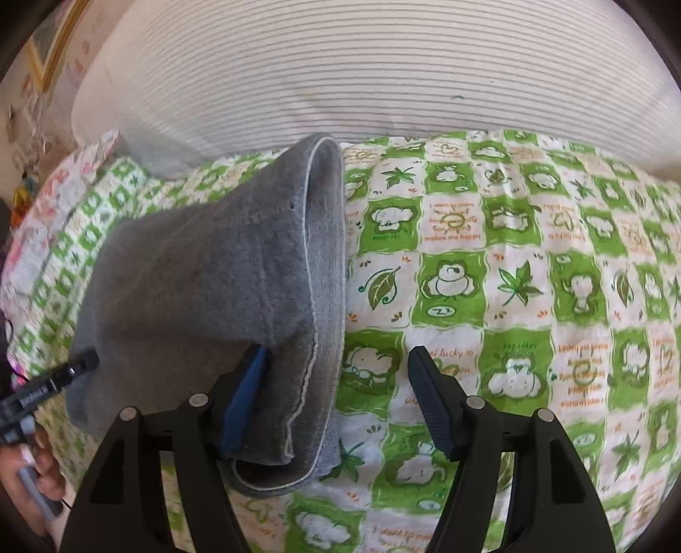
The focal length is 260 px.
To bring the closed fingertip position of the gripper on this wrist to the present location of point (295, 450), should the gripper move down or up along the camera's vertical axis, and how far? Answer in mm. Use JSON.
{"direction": "down", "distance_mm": 30}

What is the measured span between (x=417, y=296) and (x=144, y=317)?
0.536 feet

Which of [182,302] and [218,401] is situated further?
[182,302]

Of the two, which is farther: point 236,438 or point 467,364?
point 467,364

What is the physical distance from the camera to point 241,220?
11.7 cm

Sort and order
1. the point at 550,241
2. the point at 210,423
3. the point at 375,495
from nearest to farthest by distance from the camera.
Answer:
1. the point at 210,423
2. the point at 375,495
3. the point at 550,241

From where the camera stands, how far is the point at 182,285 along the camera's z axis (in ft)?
0.412

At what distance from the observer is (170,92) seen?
27.2 centimetres

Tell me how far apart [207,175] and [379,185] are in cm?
23.7

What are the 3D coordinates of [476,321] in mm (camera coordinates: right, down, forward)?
(69, 20, 118)

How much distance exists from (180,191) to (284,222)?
0.948 feet

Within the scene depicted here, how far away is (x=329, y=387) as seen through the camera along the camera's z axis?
0.337ft

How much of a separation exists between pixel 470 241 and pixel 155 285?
190mm

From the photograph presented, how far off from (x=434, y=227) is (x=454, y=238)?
0.050ft

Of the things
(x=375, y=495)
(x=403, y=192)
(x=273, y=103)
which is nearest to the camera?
(x=375, y=495)

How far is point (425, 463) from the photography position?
92 mm

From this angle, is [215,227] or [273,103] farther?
[273,103]

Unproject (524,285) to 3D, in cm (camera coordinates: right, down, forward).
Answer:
(9.9, 0.2, 11.5)

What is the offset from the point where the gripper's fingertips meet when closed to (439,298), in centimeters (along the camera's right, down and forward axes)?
(5.2, -2.7, 0.3)

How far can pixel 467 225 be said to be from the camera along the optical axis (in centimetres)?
14.7

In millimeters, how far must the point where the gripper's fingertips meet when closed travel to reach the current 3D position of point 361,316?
26

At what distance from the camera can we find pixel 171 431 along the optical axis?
0.059 metres

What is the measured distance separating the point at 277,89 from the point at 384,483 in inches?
15.59

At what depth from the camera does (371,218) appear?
17.5 centimetres

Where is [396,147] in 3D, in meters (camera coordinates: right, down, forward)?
(0.054, -0.127, 0.222)

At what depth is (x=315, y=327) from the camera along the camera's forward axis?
112mm

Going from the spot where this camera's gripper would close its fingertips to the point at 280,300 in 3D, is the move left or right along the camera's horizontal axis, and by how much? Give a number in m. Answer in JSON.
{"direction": "left", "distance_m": 0.028}
